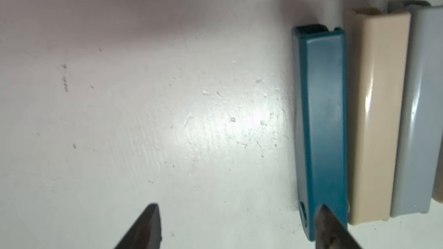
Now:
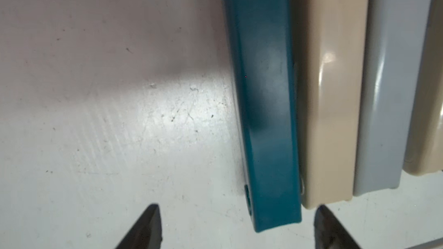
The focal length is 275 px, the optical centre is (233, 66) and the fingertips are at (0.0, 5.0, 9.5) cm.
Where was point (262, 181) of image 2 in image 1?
[317, 200]
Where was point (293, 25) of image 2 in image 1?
[348, 86]
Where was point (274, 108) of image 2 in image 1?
[330, 143]
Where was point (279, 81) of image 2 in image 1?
[335, 124]
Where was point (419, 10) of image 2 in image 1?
out of view
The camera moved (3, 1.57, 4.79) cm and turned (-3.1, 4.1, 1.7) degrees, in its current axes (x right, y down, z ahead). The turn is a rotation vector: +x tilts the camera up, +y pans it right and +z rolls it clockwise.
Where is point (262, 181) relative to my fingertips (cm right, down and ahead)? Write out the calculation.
In image 1: (317, 200)
Lens distortion: small
Without the rotation = (317, 200) rotated by (3.1, -4.1, -1.7) degrees = (298, 178)
Shift in x = 298 - 262 = 36 px
Pixels from centre = 298 - 233 = 65 px
Depth = (focal length * move right - pixels from centre * move ahead) / shift = (275 * 3 - 65 * 4.79) / 36 = (825 - 311.35) / 36 = 513.65 / 36 = 14.3 cm
Right of the camera: about 1.5 cm
Down from the camera: about 5.6 cm
Offset = (right, down, depth) - fingertips = (1.5, 5.6, 14.3) - (0.0, 5.0, 9.5) = (1.5, 0.6, 4.8) cm
If I closed now, would that point be between the fingertips? no
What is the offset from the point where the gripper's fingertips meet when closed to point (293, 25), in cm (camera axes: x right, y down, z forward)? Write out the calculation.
In image 1: (348, 86)
Lens distortion: small, but non-square pixels can throw off triangulation
Depth by eye: about 12.6 cm
Right of the camera: about 2.8 cm
Down from the camera: about -1.7 cm
Offset = (right, down, depth) - fingertips = (2.8, -1.7, 12.6) - (0.0, 5.0, 9.5) = (2.8, -6.7, 3.1) cm
If I closed now, would that point be between the fingertips? no
